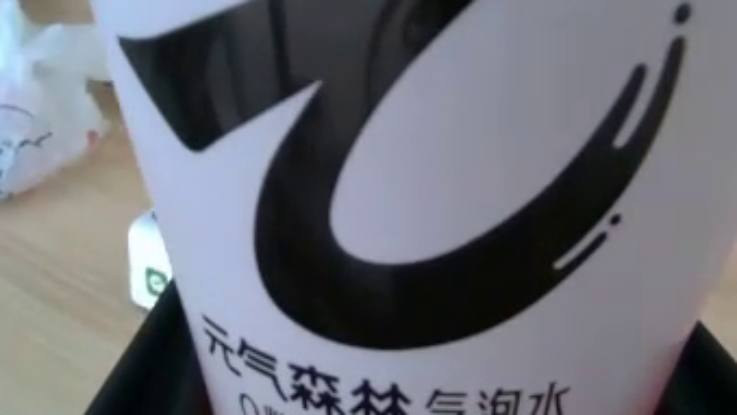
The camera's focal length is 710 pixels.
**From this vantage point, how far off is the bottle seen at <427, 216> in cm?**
5.7 centimeters

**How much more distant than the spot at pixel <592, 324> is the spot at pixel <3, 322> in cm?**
35.3 centimeters

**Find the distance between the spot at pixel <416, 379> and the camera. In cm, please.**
6.6 centimeters

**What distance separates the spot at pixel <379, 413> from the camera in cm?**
6.9 centimeters

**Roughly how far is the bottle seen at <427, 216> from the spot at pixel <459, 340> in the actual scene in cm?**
1.3 centimeters

